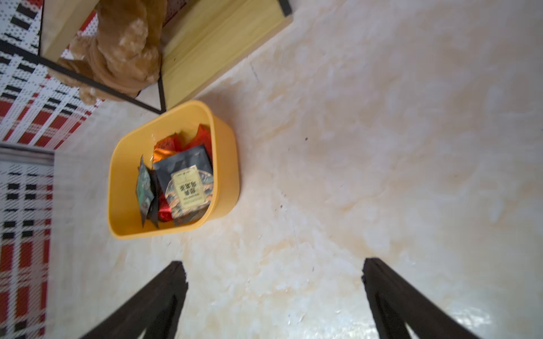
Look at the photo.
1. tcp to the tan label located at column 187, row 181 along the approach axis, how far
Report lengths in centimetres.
Something like 17.2 centimetres.
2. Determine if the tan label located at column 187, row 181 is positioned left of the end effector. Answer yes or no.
yes
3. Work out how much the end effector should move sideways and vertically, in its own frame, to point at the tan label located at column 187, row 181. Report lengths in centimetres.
It's 12.3 centimetres left and 5.1 centimetres down.
